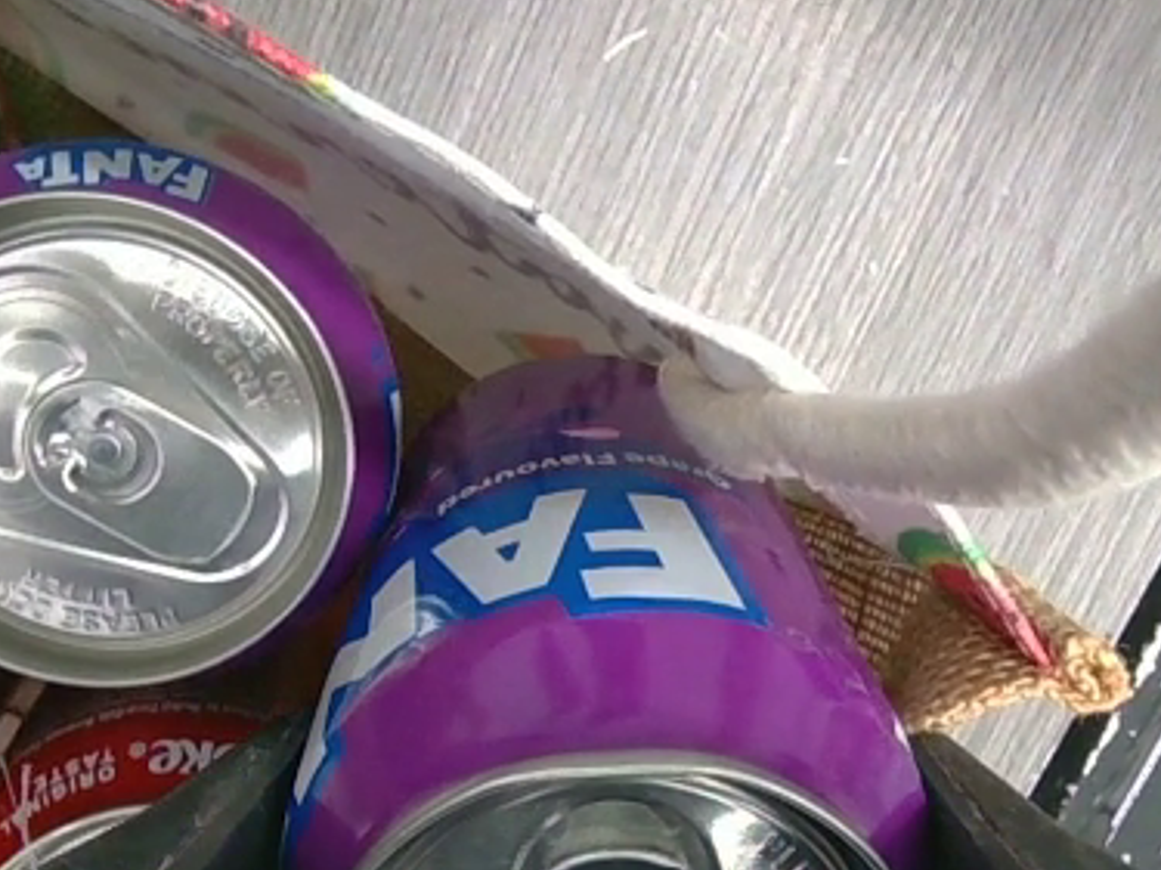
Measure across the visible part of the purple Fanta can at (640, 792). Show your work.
Actual size ~ 5.9 cm
Endpoints: (297, 770), (924, 811)
Size in pixels = sqrt((924 - 297)**2 + (811 - 770)**2) = 628 px
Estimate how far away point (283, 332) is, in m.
0.13
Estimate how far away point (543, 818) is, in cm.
10.3
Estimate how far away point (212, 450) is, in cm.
13.4
